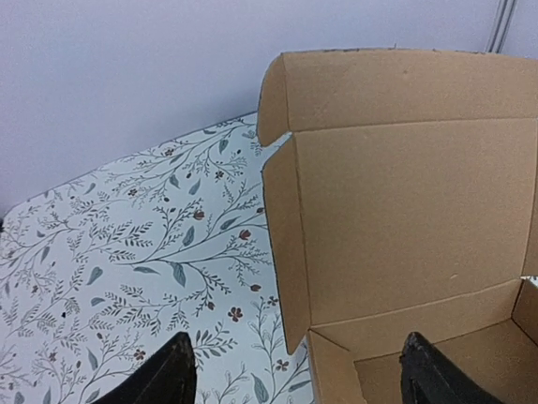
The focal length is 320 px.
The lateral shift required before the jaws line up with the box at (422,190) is 3.9 inches to the right.
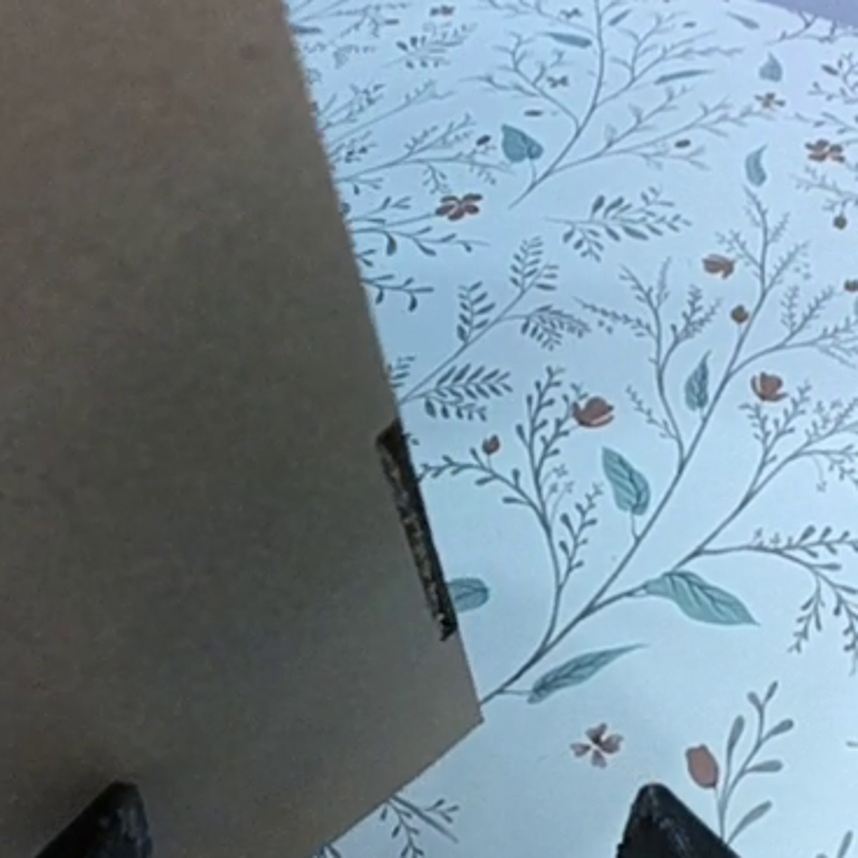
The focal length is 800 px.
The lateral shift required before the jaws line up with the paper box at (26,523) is 1.3 inches to the left.
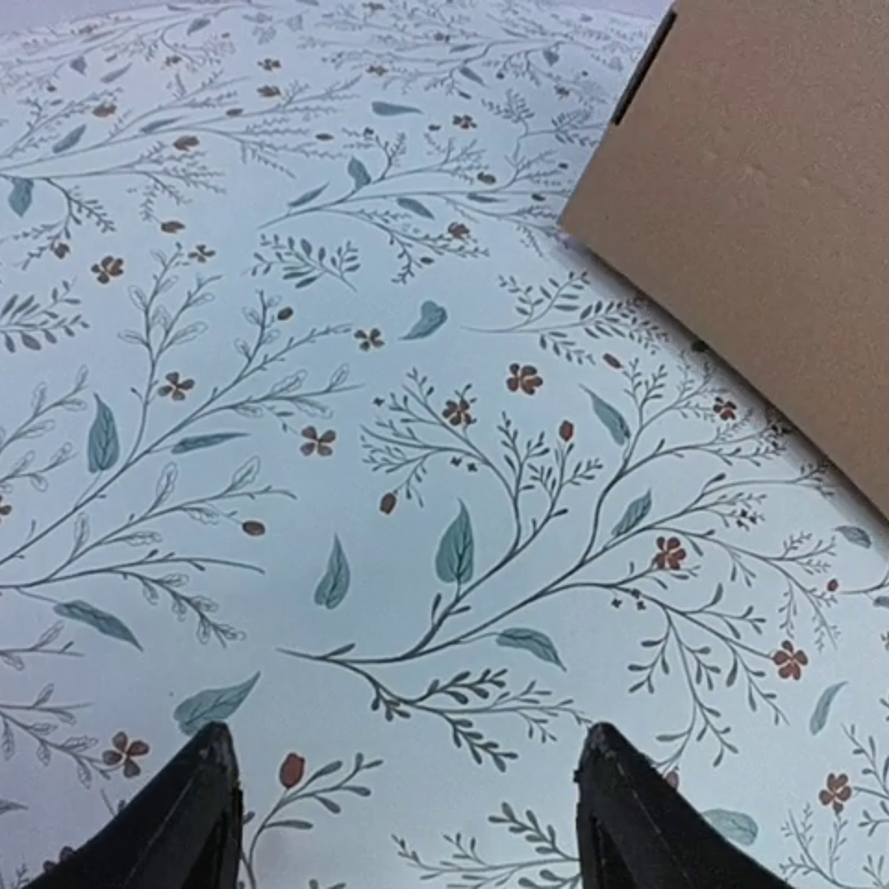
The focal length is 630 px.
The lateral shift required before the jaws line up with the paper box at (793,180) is 6.3 inches to the right.
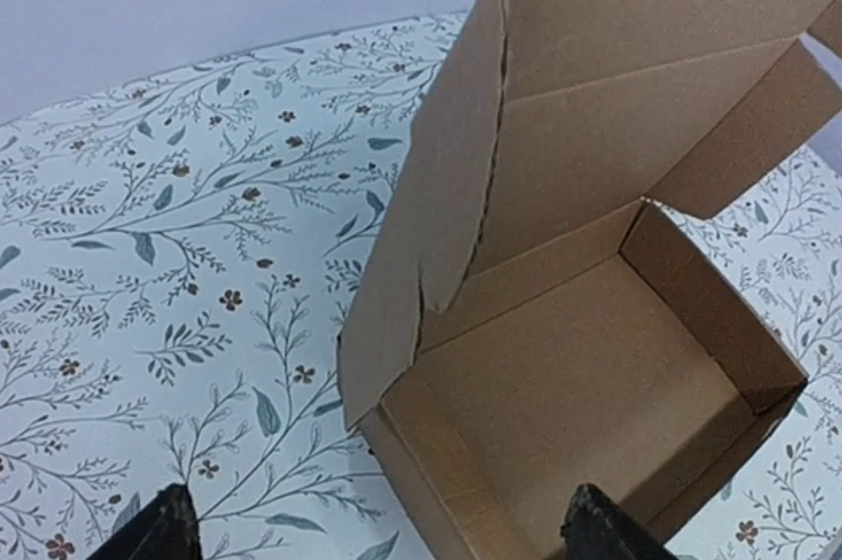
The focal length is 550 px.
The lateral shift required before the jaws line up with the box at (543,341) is 4.5 inches to the right.
